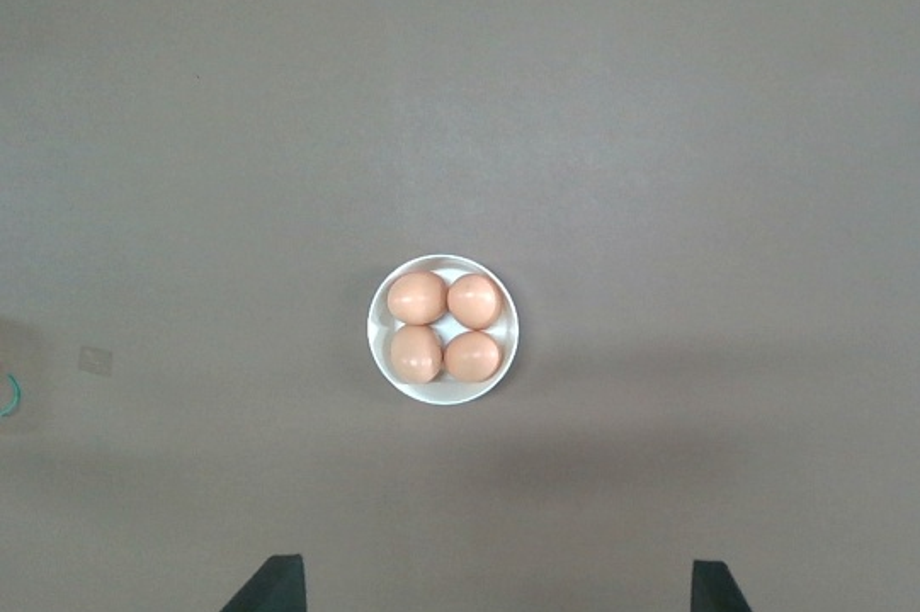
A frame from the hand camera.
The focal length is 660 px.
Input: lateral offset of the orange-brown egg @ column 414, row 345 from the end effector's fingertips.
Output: 9 centimeters left.
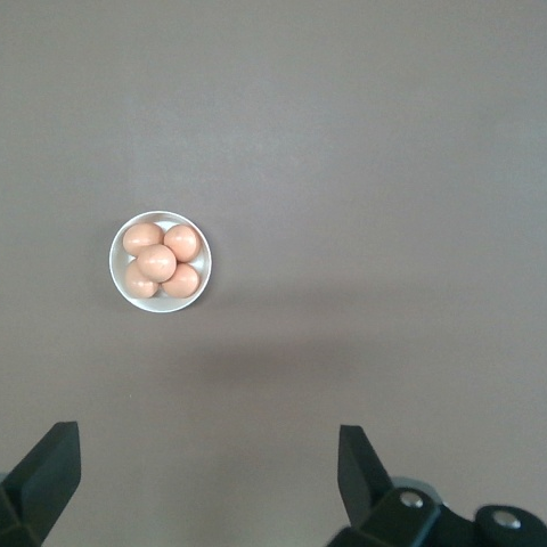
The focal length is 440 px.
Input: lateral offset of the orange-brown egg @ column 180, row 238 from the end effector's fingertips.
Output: 6 centimeters left.
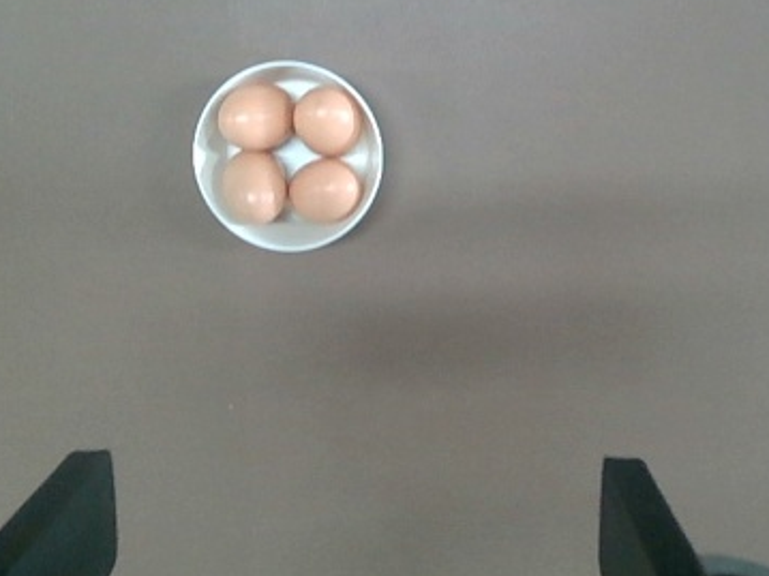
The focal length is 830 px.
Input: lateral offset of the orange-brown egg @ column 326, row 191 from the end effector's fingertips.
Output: 5 centimeters left.
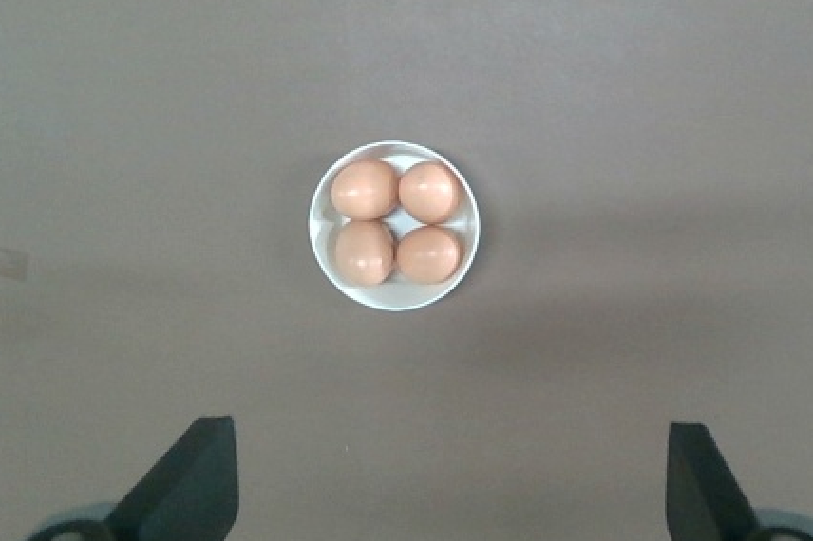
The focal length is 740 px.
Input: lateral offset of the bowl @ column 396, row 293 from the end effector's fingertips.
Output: 7 centimeters left.
